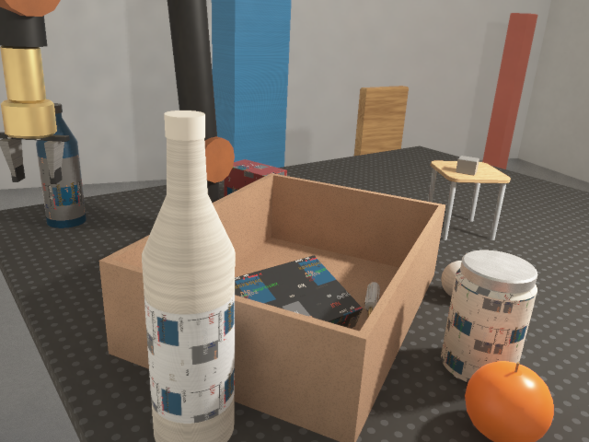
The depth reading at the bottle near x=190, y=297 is 16 in.
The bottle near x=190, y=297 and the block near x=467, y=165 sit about 27 in from each other.
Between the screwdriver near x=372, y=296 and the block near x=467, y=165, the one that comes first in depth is the screwdriver.
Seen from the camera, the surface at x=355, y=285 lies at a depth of 30 in.
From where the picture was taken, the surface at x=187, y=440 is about 18 in away.
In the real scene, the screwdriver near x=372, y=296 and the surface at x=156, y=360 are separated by 14 in, point to point.
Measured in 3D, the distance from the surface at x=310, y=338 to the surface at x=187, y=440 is 6 in.
